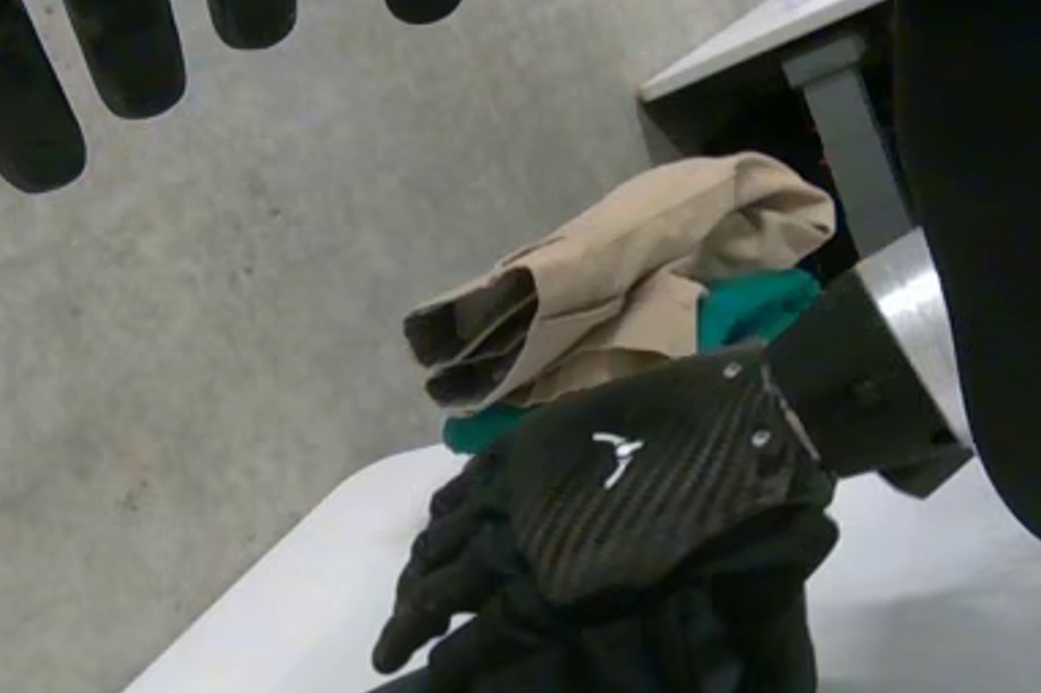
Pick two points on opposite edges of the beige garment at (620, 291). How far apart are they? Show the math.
Physical size ≈ 25.7 cm
Endpoints: (437, 402), (803, 181)
Apparent size = √((803 - 437)² + (402 - 181)²) = 428 px
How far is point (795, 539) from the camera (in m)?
0.310
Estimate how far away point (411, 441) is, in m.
1.091
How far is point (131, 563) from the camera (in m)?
0.798
